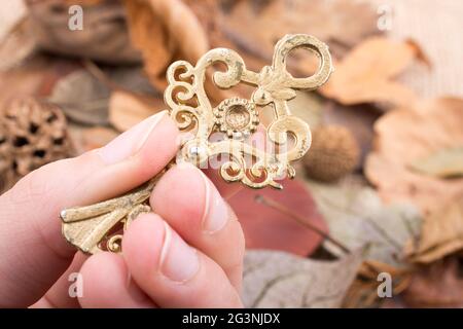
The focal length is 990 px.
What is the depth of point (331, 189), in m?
0.405
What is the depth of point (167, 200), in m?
0.241
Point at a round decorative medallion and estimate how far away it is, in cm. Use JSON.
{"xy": [237, 117], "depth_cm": 26.0}
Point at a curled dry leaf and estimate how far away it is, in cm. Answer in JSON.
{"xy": [296, 280], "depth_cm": 32.3}
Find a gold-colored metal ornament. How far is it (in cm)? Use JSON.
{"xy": [209, 122], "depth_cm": 25.7}
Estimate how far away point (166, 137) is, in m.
0.249
